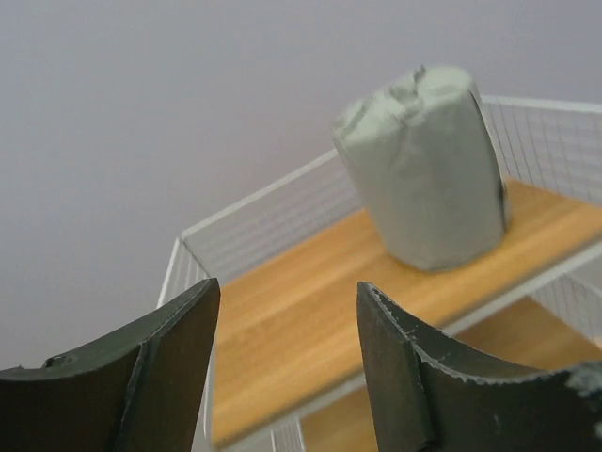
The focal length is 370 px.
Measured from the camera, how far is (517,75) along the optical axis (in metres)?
0.42

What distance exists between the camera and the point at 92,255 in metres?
0.43

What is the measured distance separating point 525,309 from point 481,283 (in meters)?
0.20

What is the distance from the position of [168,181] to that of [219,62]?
13.9cm

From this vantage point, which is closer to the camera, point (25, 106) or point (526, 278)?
point (526, 278)

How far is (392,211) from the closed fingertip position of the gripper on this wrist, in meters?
0.12

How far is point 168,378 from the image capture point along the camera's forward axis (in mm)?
91

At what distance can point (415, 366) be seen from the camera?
2.84 inches

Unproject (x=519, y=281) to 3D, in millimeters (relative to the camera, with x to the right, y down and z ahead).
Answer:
(125, 31, 214)

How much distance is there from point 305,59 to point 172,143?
0.548 ft

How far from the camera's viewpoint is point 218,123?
15.53 inches

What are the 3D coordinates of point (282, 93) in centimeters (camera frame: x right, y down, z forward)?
(-2.6, -14.4, 39.0)

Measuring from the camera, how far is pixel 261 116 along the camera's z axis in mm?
397

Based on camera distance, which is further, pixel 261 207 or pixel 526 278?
pixel 261 207

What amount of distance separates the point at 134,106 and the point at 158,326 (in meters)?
0.35

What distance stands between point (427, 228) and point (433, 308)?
0.05m

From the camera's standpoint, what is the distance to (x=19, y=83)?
0.35 metres

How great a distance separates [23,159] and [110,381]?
1.392ft

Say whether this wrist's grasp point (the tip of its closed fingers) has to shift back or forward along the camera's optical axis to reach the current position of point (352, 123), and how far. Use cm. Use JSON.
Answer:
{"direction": "forward", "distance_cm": 7.7}

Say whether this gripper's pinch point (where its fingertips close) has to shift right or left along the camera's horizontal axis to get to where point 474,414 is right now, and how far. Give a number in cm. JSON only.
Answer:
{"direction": "right", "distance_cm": 3.2}

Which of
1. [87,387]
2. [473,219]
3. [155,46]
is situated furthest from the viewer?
[155,46]

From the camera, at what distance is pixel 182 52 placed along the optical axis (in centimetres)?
36.2

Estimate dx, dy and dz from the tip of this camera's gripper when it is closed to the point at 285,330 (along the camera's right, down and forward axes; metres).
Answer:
(-0.008, 0.050, 0.121)

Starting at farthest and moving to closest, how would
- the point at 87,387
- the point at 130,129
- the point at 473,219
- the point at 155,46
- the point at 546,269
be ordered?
the point at 130,129 > the point at 155,46 > the point at 473,219 > the point at 546,269 > the point at 87,387

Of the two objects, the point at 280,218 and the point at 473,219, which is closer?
the point at 473,219

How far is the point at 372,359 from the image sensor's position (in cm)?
11.4

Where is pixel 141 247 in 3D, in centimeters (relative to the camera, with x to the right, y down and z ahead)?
(-19.9, 2.2, 43.9)
